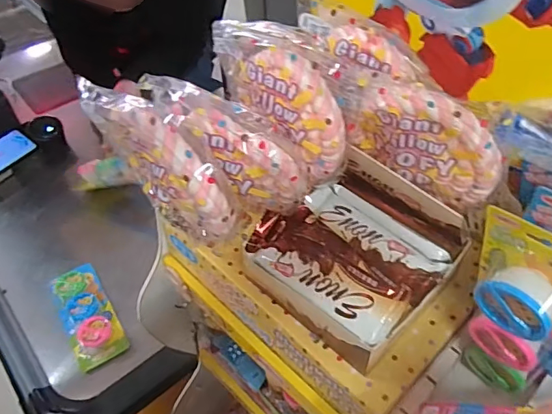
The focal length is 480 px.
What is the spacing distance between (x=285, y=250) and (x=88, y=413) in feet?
1.560

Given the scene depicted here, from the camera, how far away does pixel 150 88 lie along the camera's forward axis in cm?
37.7

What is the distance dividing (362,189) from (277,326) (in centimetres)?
14.8

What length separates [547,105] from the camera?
34.8cm

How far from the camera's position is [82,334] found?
0.739 m

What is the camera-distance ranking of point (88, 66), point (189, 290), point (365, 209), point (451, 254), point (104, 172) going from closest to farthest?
point (451, 254)
point (365, 209)
point (189, 290)
point (104, 172)
point (88, 66)

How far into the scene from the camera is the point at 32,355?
2.456 feet

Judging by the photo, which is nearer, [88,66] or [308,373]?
[308,373]

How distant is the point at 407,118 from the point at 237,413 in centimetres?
67.3

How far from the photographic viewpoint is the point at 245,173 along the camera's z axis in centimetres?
36.6

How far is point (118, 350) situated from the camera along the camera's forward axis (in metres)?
0.751

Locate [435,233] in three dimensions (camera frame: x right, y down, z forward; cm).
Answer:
(13.6, 2.2, 40.5)

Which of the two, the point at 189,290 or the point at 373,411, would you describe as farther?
the point at 189,290

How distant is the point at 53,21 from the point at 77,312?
0.697 meters

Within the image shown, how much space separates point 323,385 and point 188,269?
0.620 feet

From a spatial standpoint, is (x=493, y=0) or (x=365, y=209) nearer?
(x=493, y=0)

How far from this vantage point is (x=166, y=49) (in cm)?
117.3

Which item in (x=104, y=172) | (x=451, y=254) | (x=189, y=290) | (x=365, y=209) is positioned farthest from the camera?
(x=104, y=172)

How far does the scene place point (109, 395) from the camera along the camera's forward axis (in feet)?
2.301

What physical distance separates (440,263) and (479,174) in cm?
8.0

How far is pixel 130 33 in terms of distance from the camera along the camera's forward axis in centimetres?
113.6

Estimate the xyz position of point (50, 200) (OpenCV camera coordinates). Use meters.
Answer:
(-0.461, -0.013, 0.971)

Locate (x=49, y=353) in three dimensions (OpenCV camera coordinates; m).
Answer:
(-0.371, 0.239, 0.777)
